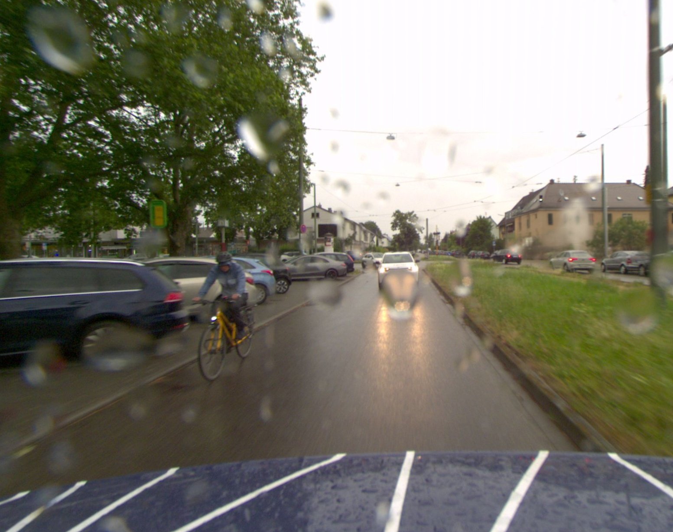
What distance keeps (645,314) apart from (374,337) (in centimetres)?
514

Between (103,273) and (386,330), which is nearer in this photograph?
(103,273)

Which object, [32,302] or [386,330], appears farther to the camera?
[386,330]

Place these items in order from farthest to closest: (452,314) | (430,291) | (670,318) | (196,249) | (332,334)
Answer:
(196,249) > (430,291) > (452,314) > (332,334) > (670,318)

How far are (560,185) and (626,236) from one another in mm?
11213

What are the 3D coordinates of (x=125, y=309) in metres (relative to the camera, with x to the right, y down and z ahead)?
(-2.90, 0.61, 6.43)

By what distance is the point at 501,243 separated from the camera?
6834cm

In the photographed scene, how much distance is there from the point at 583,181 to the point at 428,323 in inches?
2195

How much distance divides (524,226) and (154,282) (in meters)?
56.8

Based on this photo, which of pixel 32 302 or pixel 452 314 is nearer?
pixel 32 302

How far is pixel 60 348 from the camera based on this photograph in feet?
20.2

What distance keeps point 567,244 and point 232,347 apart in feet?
172

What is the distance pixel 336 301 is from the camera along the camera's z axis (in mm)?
13933

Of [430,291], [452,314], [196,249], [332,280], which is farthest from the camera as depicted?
[196,249]

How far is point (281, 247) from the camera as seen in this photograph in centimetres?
6303

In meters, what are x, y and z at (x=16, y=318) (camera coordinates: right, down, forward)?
(-3.94, 0.65, 5.98)

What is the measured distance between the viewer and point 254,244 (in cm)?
6926

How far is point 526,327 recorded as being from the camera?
6.30 metres

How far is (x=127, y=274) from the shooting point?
22.0 ft

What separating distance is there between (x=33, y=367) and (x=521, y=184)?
25.4 meters

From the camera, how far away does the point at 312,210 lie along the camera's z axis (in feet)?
234

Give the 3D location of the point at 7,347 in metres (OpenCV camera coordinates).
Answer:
(-4.00, 1.01, 5.94)

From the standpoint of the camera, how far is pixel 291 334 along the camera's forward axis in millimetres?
8841
